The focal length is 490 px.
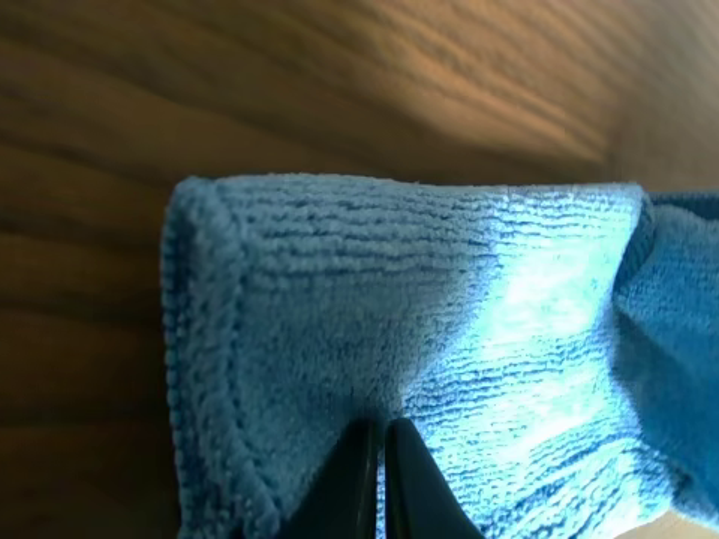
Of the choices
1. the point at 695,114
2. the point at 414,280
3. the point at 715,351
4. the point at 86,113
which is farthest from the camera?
the point at 695,114

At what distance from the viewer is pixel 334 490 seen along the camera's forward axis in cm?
6.5

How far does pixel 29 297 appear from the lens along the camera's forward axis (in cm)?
6.4

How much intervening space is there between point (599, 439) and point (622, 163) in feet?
0.30

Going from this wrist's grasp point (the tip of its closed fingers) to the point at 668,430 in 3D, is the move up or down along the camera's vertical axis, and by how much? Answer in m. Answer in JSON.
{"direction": "down", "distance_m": 0.019}

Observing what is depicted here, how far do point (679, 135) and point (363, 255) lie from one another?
16.5 centimetres

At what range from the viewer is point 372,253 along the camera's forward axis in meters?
0.09

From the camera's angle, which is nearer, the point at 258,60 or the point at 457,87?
the point at 258,60

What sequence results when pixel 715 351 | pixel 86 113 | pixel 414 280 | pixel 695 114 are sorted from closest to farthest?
pixel 86 113, pixel 414 280, pixel 715 351, pixel 695 114

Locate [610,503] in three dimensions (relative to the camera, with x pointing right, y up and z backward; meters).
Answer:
(0.083, -0.077, -0.156)

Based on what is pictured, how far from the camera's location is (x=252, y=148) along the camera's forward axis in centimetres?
7.9

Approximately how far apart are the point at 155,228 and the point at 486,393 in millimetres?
85

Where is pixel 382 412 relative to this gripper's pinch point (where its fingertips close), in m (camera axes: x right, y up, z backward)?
(0.002, 0.005, -0.002)

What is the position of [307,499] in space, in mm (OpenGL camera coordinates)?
(-7, -30, -63)

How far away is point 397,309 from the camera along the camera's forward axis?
0.09 m

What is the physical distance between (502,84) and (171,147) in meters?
0.08

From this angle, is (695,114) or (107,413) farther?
(695,114)

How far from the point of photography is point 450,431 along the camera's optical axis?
113 mm

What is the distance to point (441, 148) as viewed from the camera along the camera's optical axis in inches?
4.14

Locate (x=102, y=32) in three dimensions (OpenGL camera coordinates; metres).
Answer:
(-0.034, 0.031, -0.064)

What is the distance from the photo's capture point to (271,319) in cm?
7.9

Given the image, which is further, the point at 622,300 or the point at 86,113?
the point at 622,300

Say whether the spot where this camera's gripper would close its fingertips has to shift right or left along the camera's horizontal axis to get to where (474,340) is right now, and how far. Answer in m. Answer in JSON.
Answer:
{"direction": "right", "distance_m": 0.024}

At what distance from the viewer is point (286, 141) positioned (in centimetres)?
8.3

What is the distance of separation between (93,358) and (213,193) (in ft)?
0.09

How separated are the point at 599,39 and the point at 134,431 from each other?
0.498ft

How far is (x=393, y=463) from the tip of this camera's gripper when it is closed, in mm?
22
